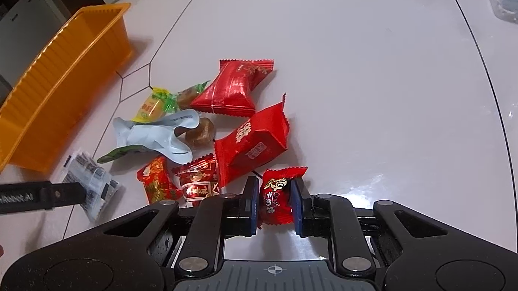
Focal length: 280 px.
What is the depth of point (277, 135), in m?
0.17
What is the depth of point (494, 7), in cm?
22.0
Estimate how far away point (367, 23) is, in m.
0.26
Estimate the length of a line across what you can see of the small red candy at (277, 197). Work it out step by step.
Physical size ~ 3.1 cm
Endpoints: (271, 225), (285, 167)
Size in pixels = sqrt((285 - 271)**2 + (225 - 167)**2) = 60 px
